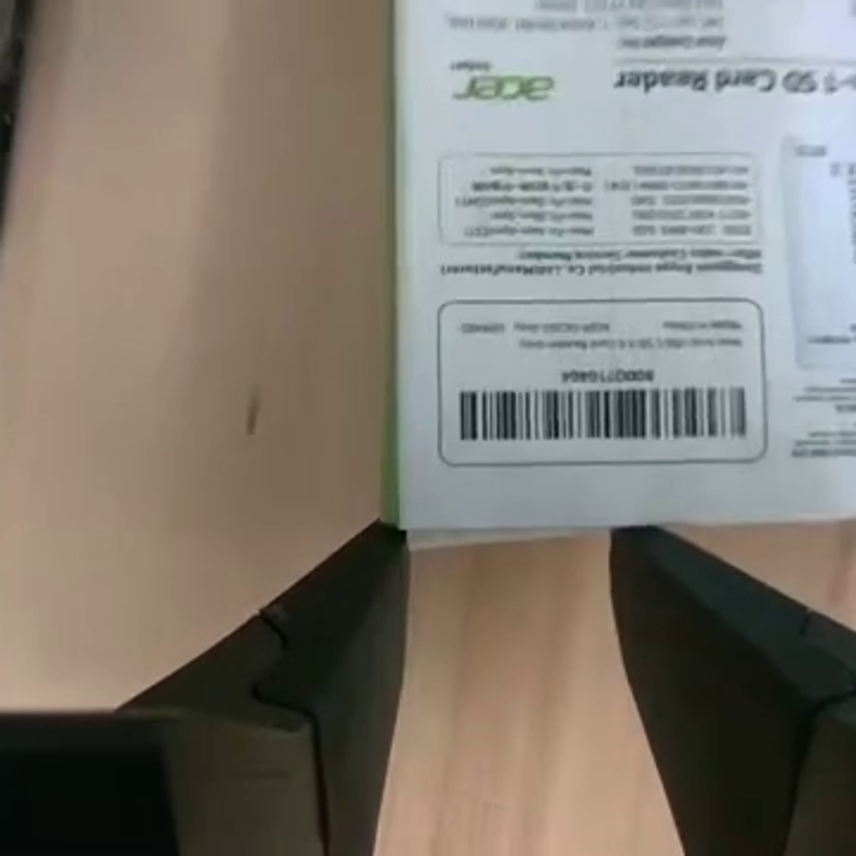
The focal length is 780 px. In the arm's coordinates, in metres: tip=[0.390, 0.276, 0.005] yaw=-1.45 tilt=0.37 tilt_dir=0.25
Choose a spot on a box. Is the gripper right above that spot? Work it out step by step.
Box: pixel (728, 307)
Going straight down, the gripper lands at: (526, 550)
Error right in the picture ≈ 0.026 m
Error up in the picture ≈ 0.035 m
Picture right, in the arm's axes = (cos(yaw), sin(yaw)) = (cos(-1.45), sin(-1.45)) = (0.121, -0.993)
Picture up, in the arm's axes = (-sin(yaw), cos(yaw)) = (0.993, 0.121)
Move = error right · picture right + error up · picture up = 0.026 · (0.121, -0.993) + 0.035 · (0.993, 0.121) = (0.038, -0.022) m
Target = tip + move = (0.390, 0.276) + (0.038, -0.022) = (0.428, 0.254) m
Length of the move = √(0.038² + (-0.022)²) = 0.044 m
Lined up (within 0.02 m)? 0.044 ≥ 0.02, so no
